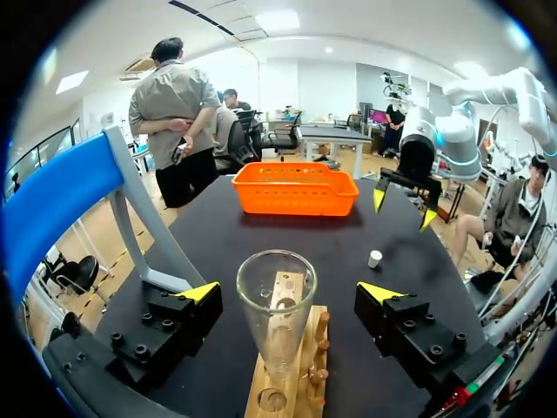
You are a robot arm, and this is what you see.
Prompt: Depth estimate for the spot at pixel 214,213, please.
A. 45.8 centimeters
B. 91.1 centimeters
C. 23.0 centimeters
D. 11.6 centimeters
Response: A.

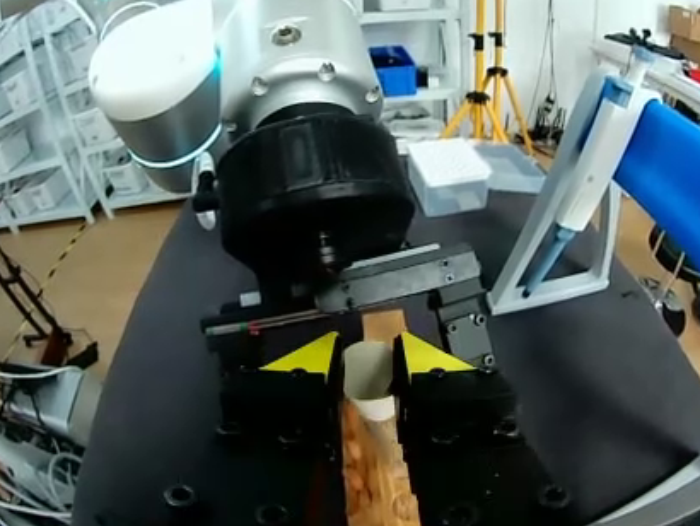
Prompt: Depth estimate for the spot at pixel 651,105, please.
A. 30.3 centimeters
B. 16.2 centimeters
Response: B.

